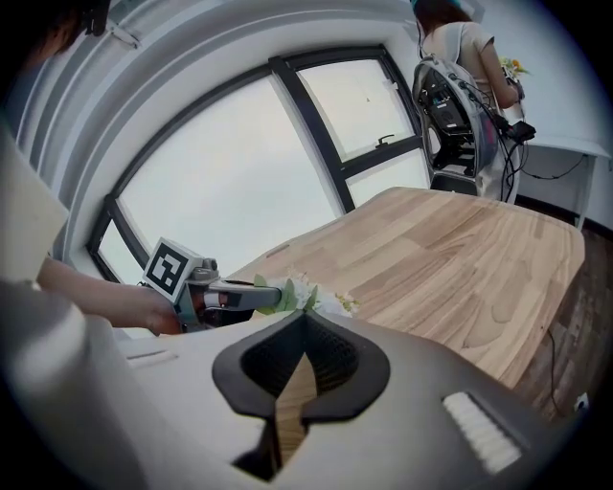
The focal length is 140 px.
The camera's distance to point [234, 302] comes out to 17 cm.
Point [428, 330] and point [285, 221] sit about 95 cm from each other.
Point [192, 193] and point [234, 302] sit about 103 cm from each other.
Judging by eye, point [428, 330] is 15 cm from the camera.
Relative to the camera, point [294, 131] sits at a depth of 81 cm.
